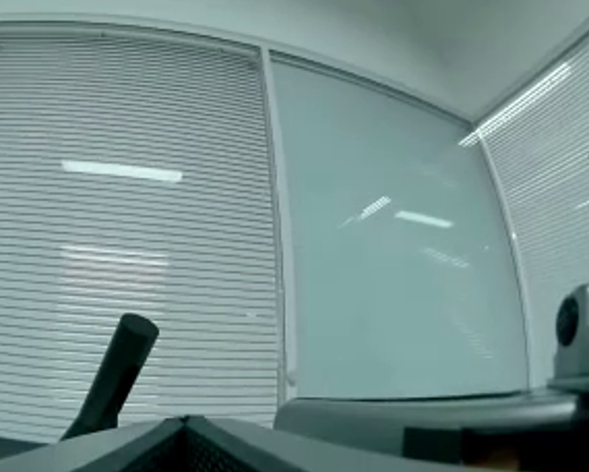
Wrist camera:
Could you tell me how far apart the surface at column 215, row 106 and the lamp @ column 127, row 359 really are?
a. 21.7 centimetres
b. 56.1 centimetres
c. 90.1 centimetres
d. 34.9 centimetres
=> c. 90.1 centimetres
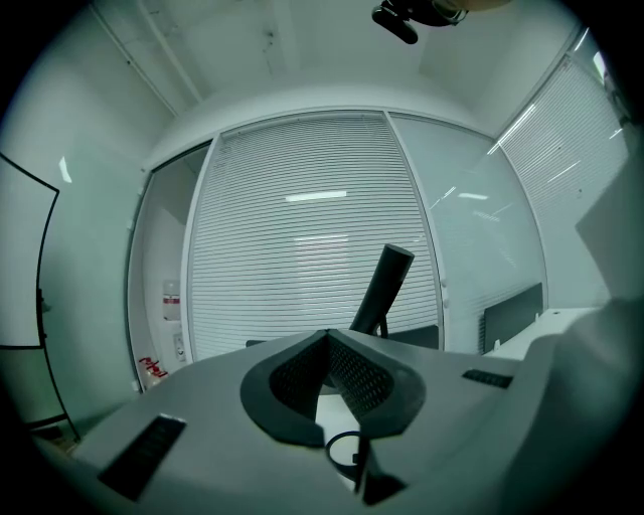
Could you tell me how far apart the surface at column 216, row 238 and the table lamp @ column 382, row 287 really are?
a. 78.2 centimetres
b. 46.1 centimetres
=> a. 78.2 centimetres
